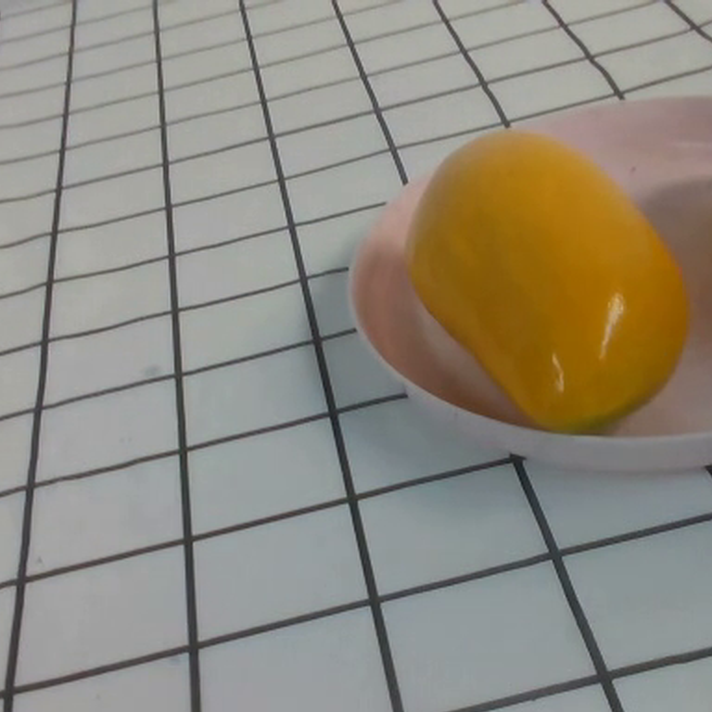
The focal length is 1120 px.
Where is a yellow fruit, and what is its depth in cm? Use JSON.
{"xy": [536, 260], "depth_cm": 29.0}
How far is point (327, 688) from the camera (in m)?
0.268
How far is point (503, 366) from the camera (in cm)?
29.4
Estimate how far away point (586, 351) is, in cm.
27.7
